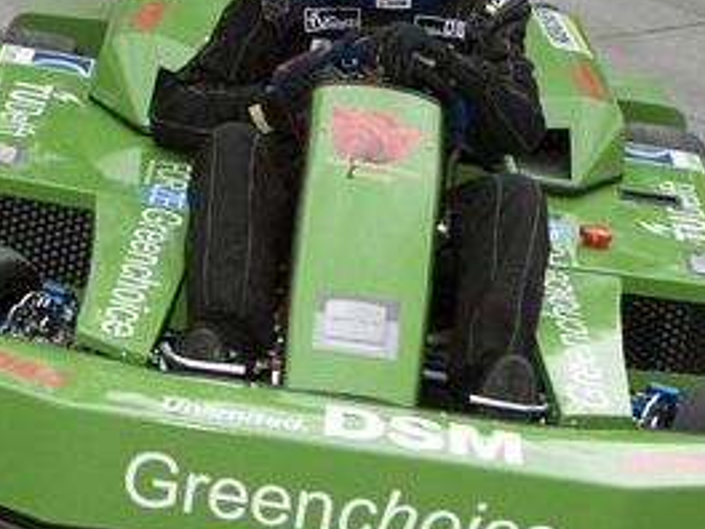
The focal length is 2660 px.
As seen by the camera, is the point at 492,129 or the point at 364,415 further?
the point at 492,129

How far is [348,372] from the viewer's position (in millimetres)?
5030

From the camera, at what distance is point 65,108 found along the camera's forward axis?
19.9 feet

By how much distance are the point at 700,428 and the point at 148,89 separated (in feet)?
5.25

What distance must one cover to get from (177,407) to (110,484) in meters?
0.17

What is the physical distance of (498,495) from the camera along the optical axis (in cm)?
464

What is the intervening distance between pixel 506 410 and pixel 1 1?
386 centimetres

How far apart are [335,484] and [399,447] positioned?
0.42 feet

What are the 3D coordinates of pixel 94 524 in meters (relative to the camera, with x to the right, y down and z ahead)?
(-0.45, 0.45, 4.68)

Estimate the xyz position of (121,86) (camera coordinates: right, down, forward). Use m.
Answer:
(-0.52, -0.40, 6.06)

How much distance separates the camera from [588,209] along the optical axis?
19.7 ft

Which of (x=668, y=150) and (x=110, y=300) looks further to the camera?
(x=668, y=150)

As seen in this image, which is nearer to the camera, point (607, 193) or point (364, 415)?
point (364, 415)

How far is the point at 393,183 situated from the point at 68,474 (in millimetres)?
995

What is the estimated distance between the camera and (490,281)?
5.27m

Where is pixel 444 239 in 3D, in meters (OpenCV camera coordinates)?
(0.19, -0.05, 5.52)

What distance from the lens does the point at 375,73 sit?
565cm

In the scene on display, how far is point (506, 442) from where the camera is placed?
15.5 ft

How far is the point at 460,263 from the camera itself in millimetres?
5395

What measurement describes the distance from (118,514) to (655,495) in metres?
0.94

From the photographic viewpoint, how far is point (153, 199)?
5643 mm
